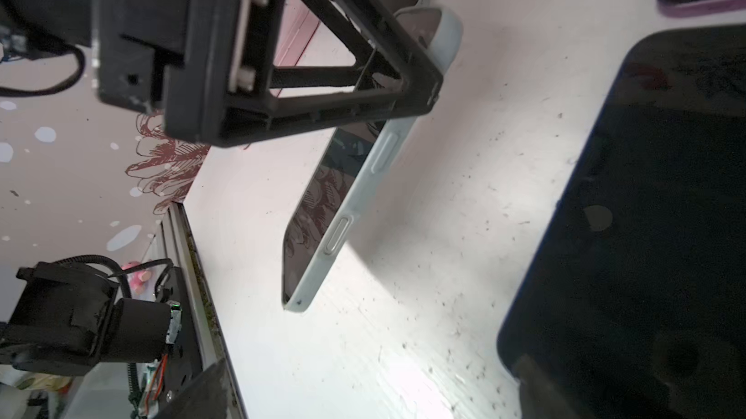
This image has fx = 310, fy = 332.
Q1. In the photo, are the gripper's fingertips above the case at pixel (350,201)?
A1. no

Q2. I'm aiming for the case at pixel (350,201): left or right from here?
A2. left

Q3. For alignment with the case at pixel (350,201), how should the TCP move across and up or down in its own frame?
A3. 1.1cm to the left and 2.6cm up

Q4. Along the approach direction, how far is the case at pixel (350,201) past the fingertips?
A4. ~6.2cm

